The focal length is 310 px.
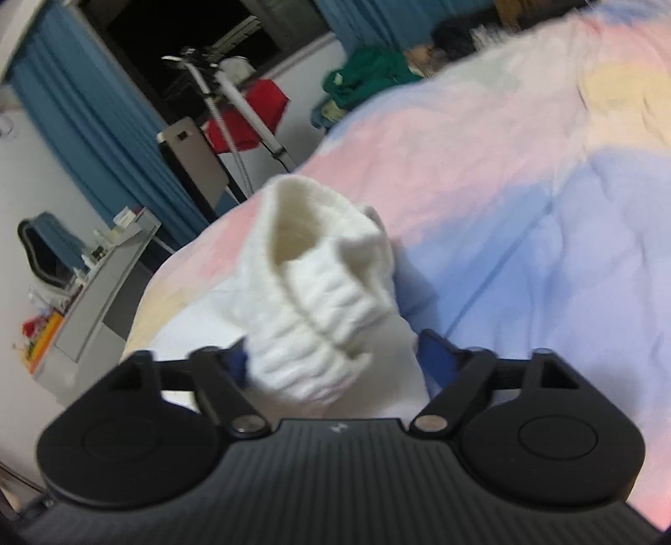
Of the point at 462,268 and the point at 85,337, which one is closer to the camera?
the point at 462,268

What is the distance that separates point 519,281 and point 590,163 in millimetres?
162

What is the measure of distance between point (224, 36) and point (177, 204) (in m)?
1.180

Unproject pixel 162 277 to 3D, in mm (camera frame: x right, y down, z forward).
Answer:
(-410, 28, 631)

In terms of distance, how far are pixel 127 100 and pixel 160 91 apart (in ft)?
1.045

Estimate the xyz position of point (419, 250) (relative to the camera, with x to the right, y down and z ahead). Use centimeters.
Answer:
(6.7, -1.3, 27.6)

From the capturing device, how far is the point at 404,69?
46.05 inches

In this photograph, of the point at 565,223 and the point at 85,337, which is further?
the point at 85,337

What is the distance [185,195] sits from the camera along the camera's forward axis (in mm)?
1882

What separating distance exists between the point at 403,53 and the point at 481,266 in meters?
1.596

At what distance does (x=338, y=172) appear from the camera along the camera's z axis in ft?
1.538

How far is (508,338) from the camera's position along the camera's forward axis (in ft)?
0.567

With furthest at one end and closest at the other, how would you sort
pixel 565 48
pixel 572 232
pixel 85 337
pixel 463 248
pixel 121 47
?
pixel 121 47 > pixel 85 337 > pixel 565 48 > pixel 463 248 > pixel 572 232

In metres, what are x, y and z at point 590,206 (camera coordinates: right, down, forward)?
(0.204, -0.049, 0.198)

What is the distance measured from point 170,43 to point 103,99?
576 mm

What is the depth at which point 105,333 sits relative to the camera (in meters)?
1.185

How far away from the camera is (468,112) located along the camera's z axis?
1.267ft

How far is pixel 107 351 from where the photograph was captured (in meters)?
1.150

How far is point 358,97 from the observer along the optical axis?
1150 millimetres

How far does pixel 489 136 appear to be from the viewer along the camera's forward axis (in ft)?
1.086

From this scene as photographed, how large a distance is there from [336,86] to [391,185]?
1.104m

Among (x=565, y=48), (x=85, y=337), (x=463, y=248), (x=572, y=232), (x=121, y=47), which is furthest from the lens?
(x=121, y=47)
